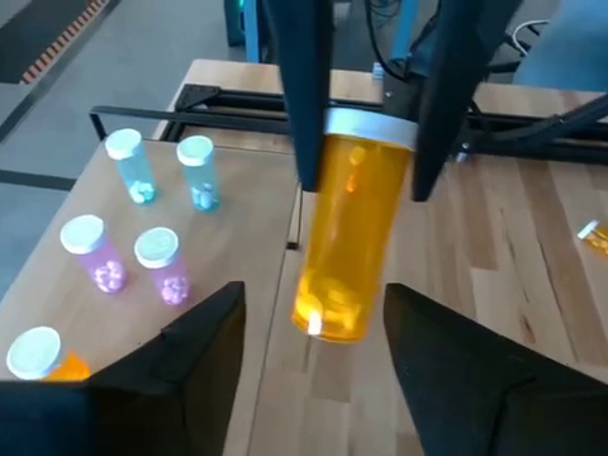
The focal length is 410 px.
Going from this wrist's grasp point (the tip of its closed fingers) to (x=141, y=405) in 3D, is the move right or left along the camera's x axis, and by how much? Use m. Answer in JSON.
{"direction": "left", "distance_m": 0.021}

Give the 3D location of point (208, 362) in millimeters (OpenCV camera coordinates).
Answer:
(-15, 22, 65)

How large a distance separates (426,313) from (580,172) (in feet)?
2.062

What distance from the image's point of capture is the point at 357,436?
37.4 cm

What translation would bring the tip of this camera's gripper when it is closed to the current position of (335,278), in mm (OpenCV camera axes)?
(4, -6, 6)

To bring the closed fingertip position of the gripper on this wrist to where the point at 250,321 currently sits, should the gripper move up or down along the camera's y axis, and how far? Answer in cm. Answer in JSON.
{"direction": "down", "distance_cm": 4.4}

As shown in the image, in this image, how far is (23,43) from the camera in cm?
227.1

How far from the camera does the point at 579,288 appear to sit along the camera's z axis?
47.7 centimetres

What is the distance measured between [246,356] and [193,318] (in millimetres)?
197

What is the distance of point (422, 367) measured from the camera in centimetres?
8.7

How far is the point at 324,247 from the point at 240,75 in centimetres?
65.7

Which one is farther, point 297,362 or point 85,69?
point 85,69

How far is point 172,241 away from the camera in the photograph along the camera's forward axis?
248mm

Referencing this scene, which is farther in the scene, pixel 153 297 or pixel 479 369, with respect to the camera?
pixel 153 297

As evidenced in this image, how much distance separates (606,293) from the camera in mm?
473

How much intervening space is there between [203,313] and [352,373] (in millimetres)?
355

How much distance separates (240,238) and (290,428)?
188 mm

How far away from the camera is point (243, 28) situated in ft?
7.555

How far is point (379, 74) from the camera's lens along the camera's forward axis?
0.703 metres

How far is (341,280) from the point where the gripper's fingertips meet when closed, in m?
0.009

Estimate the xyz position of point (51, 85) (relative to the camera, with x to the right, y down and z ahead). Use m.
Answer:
(-1.305, -0.736, 2.048)

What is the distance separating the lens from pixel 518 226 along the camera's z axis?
0.528 m

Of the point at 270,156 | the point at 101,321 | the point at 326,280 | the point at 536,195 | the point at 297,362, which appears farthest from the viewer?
the point at 536,195

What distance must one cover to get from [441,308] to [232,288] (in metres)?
0.048

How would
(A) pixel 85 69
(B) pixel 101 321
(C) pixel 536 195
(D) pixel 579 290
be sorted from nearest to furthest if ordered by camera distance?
(B) pixel 101 321, (D) pixel 579 290, (C) pixel 536 195, (A) pixel 85 69

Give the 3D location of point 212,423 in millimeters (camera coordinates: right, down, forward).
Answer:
(-16, 34, 70)
